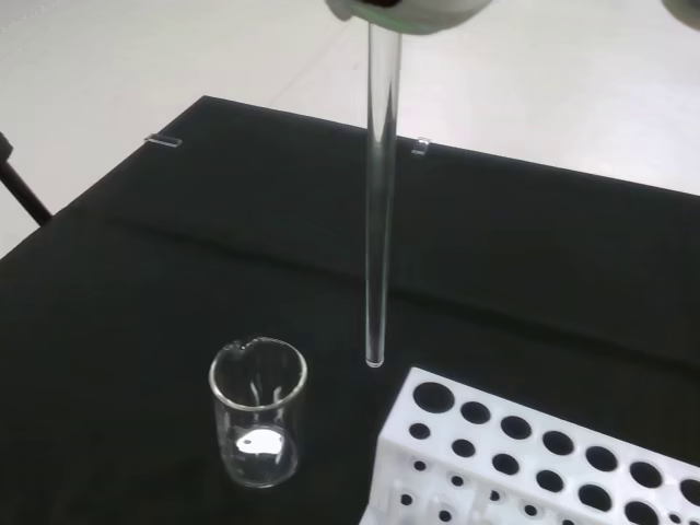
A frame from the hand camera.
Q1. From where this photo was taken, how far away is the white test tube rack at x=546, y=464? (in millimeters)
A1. ~443mm.

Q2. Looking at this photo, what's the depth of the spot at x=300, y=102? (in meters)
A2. ~1.914m.

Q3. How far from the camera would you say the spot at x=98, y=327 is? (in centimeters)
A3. ~62.7cm.

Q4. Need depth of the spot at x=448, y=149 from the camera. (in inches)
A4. ~36.7in.

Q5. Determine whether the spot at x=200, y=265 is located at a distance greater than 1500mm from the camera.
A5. No.

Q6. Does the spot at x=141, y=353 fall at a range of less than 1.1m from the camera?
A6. Yes.

